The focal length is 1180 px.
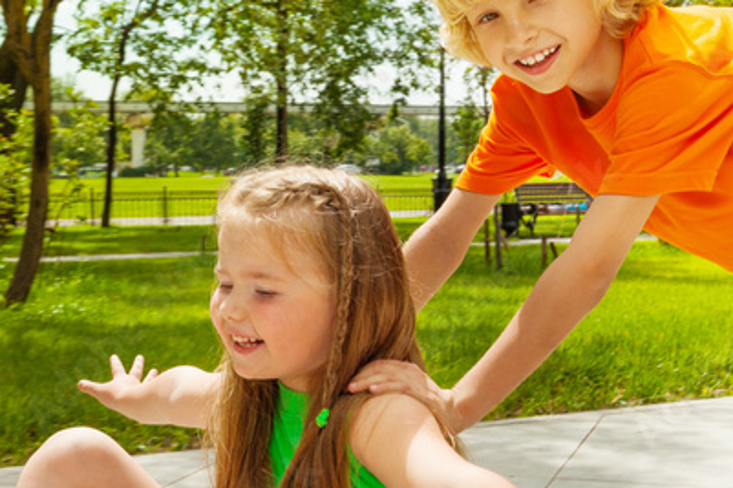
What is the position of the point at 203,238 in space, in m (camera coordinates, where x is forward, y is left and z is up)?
(19.32, 2.67, 0.08)

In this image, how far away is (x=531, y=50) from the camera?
2.19 m

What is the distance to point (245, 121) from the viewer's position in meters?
21.9

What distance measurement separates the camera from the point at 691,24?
2.33 metres

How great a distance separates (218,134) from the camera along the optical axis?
2365 centimetres

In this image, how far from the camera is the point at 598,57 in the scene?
2285 millimetres

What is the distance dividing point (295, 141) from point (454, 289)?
11199mm

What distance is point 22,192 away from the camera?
11.1 meters

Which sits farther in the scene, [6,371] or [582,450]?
[6,371]

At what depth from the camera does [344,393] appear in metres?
1.96

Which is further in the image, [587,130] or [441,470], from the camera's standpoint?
[587,130]

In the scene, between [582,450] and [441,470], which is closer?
[441,470]

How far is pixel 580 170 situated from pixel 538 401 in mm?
3756

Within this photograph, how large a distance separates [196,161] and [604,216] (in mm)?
22664

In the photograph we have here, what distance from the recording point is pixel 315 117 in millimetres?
22100

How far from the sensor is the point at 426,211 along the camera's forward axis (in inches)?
869

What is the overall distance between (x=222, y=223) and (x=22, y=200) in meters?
9.88

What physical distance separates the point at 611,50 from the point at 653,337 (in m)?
5.98

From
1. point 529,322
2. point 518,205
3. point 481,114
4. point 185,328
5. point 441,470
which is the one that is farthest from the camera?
point 481,114

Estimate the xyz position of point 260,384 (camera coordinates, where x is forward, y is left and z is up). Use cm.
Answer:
(217, 20, -26)

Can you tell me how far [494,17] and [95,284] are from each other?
33.4 feet

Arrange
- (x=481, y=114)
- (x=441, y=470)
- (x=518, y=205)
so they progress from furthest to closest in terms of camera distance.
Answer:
1. (x=481, y=114)
2. (x=518, y=205)
3. (x=441, y=470)

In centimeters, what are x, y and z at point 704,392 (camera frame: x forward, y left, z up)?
(649, -183, -81)
